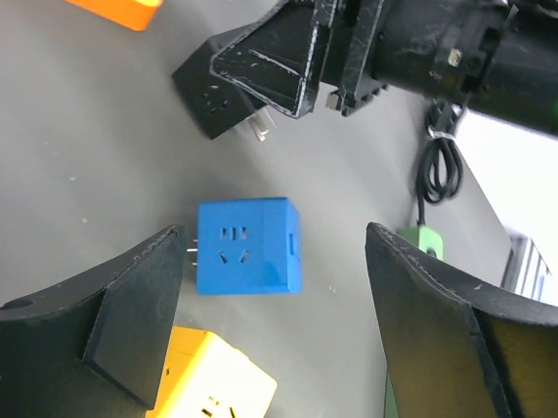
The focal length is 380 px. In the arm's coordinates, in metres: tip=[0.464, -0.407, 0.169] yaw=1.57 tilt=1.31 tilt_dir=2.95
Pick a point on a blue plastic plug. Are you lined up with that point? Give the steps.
Blue plastic plug: pixel (248, 237)
Going straight down, the gripper lands at: (152, 275)
Gap right in the image ~ 0.037 m
Gap up in the image ~ 0.019 m
Image right, in the arm's axes = (cos(yaw), sin(yaw)) = (cos(1.57), sin(1.57)) = (0.001, 1.000)
Image up, in the arm's axes = (-sin(yaw), cos(yaw)) = (-1.000, 0.001)
Move = gap right * image right + gap up * image up = 0.037 * (0.001, 1.000) + 0.019 * (-1.000, 0.001) = (-0.019, 0.037) m
New position = tip + move = (0.464, -0.407) + (-0.019, 0.037) = (0.445, -0.370) m
Length of the move = sqrt((-0.019)**2 + 0.037**2) = 0.042 m
Lined up (within 0.02 m)? 0.042 >= 0.02, so no
